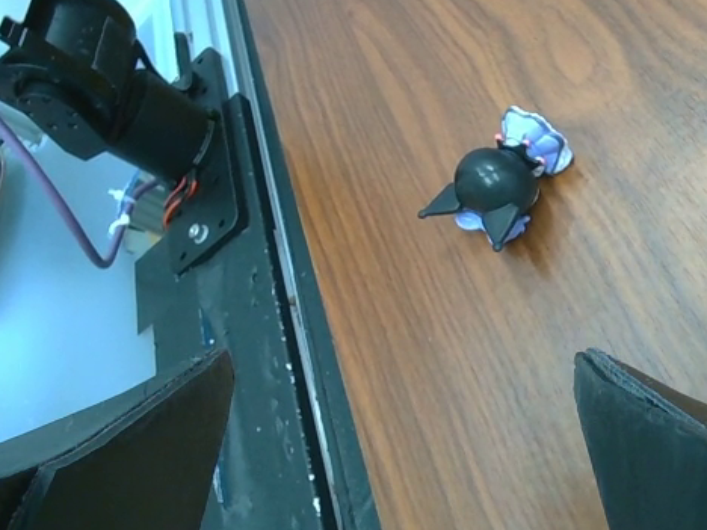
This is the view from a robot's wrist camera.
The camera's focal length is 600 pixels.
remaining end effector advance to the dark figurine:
10.4 centimeters
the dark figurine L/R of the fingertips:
right
